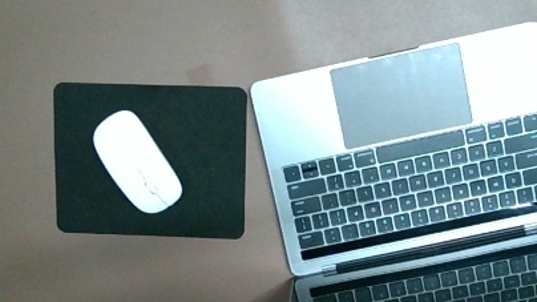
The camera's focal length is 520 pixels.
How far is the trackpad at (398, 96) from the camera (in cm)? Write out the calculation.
Real size: about 13.2 cm
Opposite edges: (338, 109), (464, 82)
Apparent size = sqrt((464 - 338)^2 + (109 - 82)^2) = 129 px
Distance from the camera = focal length * real size / apparent size = 520 * 13.2 / 129 = 53.2 cm
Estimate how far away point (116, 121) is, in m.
0.527
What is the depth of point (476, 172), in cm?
53.9
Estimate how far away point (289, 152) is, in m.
0.540
